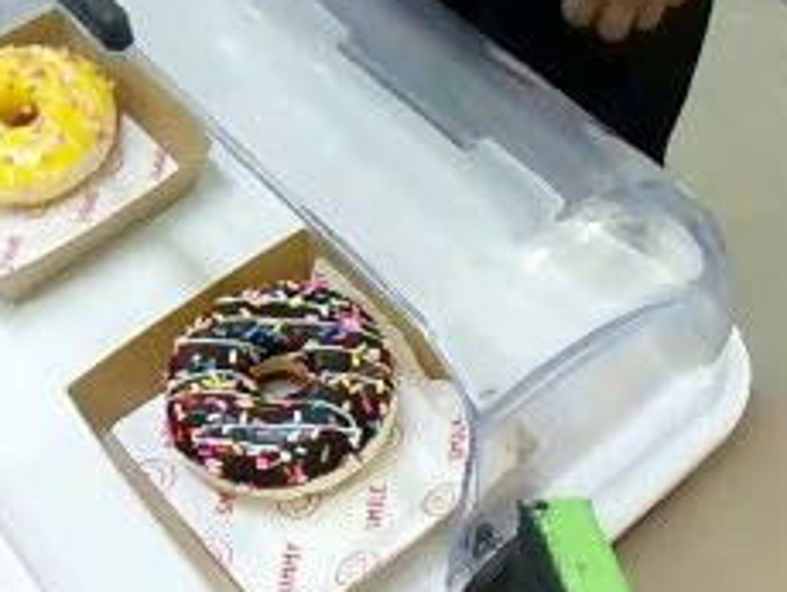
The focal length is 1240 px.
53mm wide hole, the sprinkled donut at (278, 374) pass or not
nope

